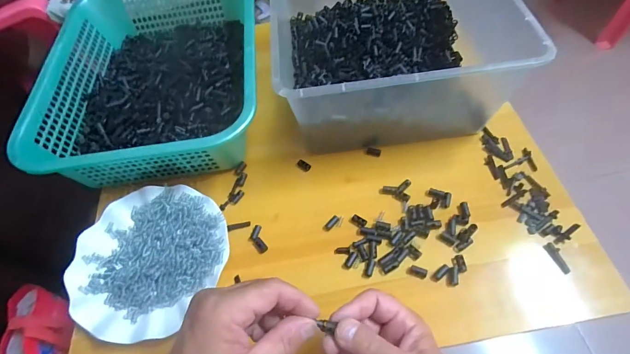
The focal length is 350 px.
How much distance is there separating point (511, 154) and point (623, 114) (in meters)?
1.220

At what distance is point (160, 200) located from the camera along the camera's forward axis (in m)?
0.451

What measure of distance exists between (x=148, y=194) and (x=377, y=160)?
0.306 m

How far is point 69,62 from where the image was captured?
531mm

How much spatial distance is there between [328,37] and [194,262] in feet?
1.235

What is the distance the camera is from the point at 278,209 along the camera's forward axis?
0.457 meters

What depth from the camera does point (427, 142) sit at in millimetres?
500

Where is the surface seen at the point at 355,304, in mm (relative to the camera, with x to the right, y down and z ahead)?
(33, 104, 288)

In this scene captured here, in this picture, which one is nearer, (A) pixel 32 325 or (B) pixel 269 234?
(B) pixel 269 234

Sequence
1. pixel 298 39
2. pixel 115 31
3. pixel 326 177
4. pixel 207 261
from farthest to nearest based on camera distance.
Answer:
1. pixel 115 31
2. pixel 298 39
3. pixel 326 177
4. pixel 207 261

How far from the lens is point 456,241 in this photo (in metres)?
0.409

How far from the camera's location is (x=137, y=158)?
0.428m

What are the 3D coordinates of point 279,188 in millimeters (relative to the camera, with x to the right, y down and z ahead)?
(-48, 15, 474)

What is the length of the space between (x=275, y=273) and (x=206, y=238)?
92 mm

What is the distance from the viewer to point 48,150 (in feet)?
1.502

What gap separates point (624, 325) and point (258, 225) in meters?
1.333

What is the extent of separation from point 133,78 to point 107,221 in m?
0.227

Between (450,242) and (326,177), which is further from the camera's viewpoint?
(326,177)

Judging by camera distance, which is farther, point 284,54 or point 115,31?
point 115,31

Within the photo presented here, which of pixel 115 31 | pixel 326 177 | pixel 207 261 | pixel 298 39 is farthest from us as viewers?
pixel 115 31

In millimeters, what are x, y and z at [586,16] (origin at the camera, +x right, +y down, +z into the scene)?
(1084, -644, 1414)

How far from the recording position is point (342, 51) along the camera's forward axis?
20.67 inches

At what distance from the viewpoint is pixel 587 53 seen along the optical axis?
1.440 metres
